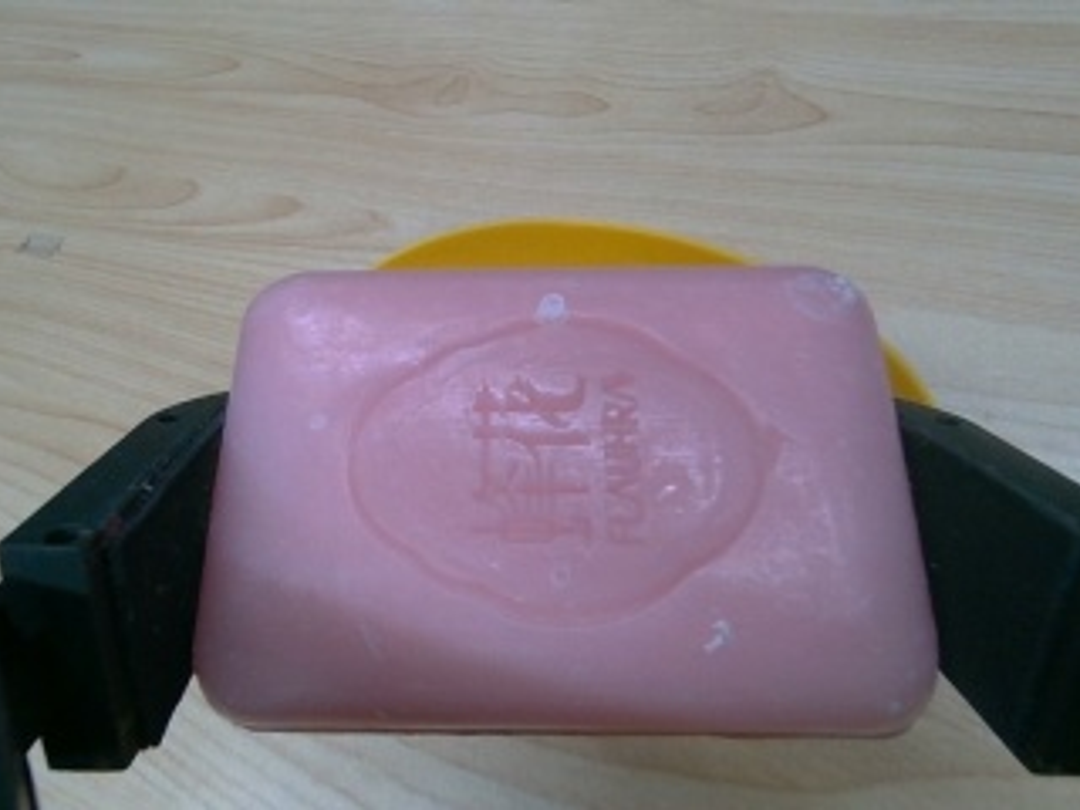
How long do you think the pink soap bar is?
[A] 7.4 cm
[B] 28.7 cm
[C] 14.5 cm
[D] 56.5 cm
-> [A] 7.4 cm
Quick one: the pink soap bar or the yellow plastic bowl, which is farther out from the camera?
[A] the pink soap bar
[B] the yellow plastic bowl
-> [B] the yellow plastic bowl
Give the 3D distance separating the pink soap bar at pixel 561,511 and the yellow plastic bowl at pixel 518,244.
[A] 16.4 cm
[B] 9.9 cm
[C] 27.1 cm
-> [B] 9.9 cm
will need to grip the pink soap bar, how wide is it
[A] 2.6 cm
[B] 4.8 cm
[C] 8.8 cm
-> [B] 4.8 cm
